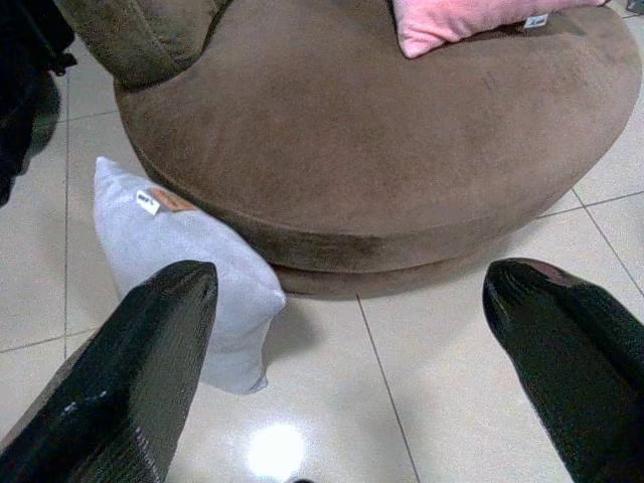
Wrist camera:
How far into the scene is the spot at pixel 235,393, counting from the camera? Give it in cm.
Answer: 71
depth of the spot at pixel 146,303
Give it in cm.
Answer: 7
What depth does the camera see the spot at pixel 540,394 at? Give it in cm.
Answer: 8
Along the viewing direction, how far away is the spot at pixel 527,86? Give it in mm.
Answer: 529
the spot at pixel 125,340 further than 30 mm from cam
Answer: yes
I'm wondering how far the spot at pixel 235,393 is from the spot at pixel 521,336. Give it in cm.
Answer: 70
